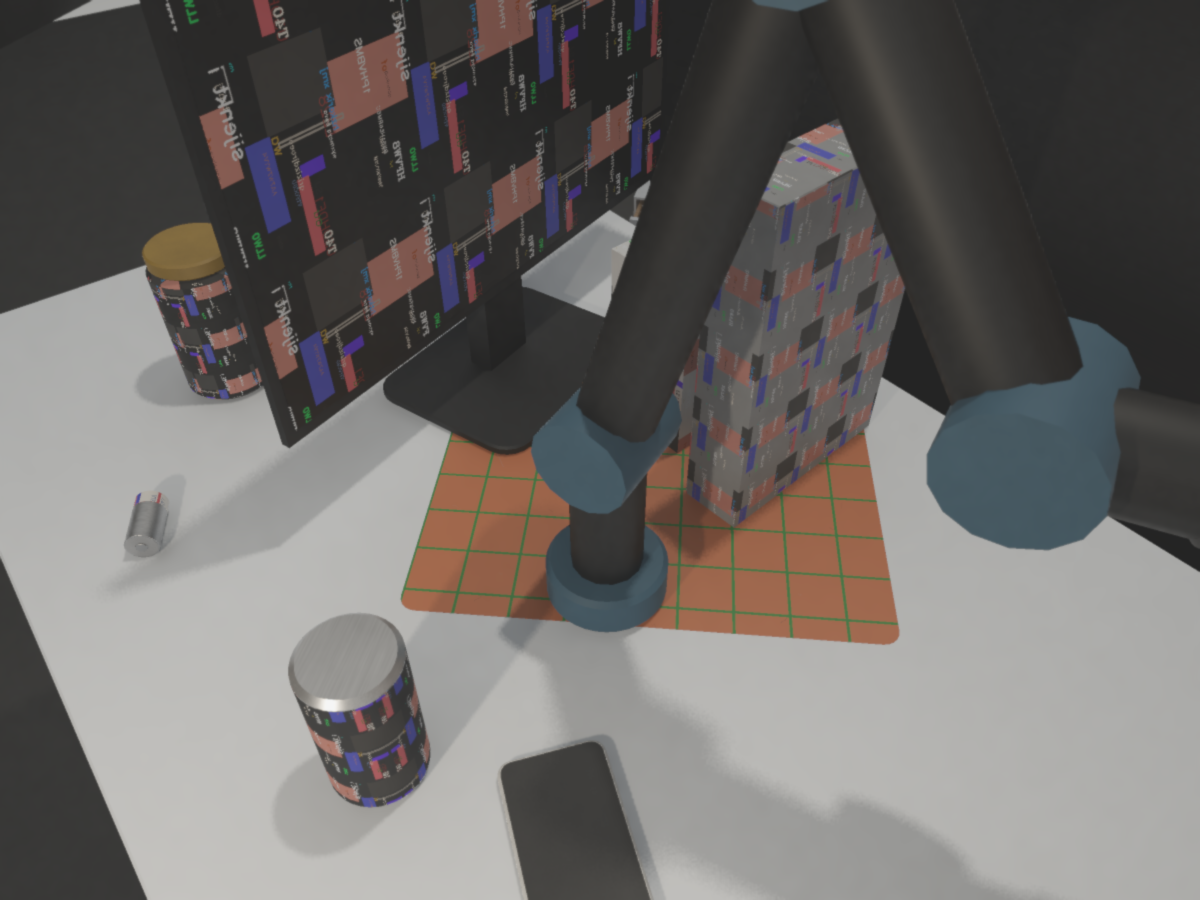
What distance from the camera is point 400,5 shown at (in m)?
0.61

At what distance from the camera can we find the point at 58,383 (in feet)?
2.95

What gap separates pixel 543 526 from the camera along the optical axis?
763mm

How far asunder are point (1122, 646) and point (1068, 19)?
606 millimetres

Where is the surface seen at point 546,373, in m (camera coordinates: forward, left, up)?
(0.894, 0.051, 0.074)

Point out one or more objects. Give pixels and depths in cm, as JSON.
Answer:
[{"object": "monitor", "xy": [413, 189], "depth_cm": 69.2}, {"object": "battery", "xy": [146, 524], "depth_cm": 73.2}]

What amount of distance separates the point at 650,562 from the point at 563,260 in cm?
48.3

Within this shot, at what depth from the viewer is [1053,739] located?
62.3 centimetres

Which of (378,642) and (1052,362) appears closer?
(1052,362)

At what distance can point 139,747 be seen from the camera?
2.033 feet

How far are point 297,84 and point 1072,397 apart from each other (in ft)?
1.54

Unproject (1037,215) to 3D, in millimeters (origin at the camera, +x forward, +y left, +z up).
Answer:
(1011, -476, 255)

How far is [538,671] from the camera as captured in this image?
0.66m

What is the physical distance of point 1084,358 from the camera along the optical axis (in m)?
0.38

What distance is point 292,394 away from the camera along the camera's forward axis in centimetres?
67.0

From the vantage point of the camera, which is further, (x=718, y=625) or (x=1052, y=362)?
(x=718, y=625)

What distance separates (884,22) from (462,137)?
440 millimetres

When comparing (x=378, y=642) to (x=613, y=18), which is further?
(x=613, y=18)
